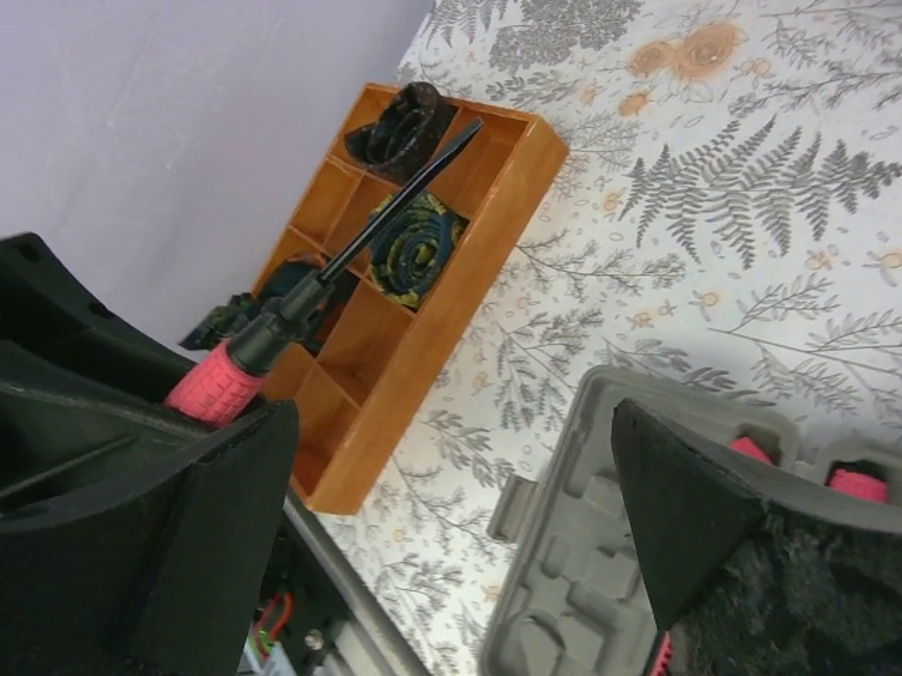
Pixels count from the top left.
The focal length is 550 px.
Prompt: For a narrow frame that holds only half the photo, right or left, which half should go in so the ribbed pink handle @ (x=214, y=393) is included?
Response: left

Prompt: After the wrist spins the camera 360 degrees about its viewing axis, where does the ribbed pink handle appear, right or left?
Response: left

